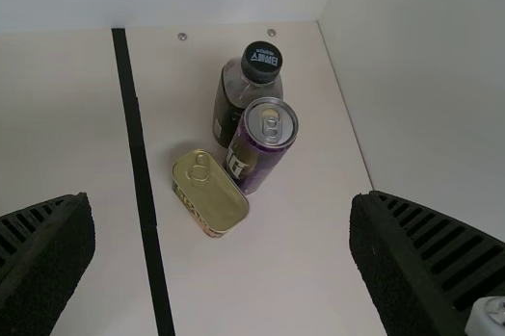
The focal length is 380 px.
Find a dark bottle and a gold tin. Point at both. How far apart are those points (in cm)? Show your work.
Dark bottle: pixel (234, 97), depth ≈ 39.9 cm
Gold tin: pixel (209, 194), depth ≈ 43.5 cm
Difference in the image plane ≈ 10.8 cm
Depth difference = 43.5 − 39.9 = 3.6 cm
Total distance = √(difference in the image plane² + depth difference²) = √(10.8² + 3.6²) = 11.4 cm
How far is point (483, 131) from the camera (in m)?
0.366
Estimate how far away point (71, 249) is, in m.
0.098
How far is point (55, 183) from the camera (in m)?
0.448
